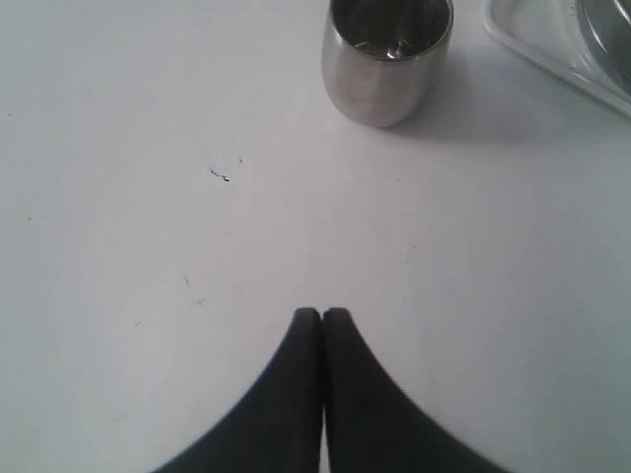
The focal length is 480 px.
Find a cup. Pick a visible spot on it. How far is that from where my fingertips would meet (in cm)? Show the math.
Where the fingertips would meet: at (320, 343), depth ≈ 12.0 cm
Cup: at (385, 46), depth ≈ 31.6 cm
Forward = object depth - fingertip depth = 31.6 - 12.0 = 19.6 cm
Right of the fingertips ≈ 4.4 cm
Down from the fingertips ≈ -14.1 cm
Straight-line distance = √(forward² + right² + down²) = √(19.6² + 4.4² + (-14.1)²) = 24.5 cm
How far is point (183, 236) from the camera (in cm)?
28.9
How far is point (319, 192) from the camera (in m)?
0.302
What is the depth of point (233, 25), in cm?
35.2
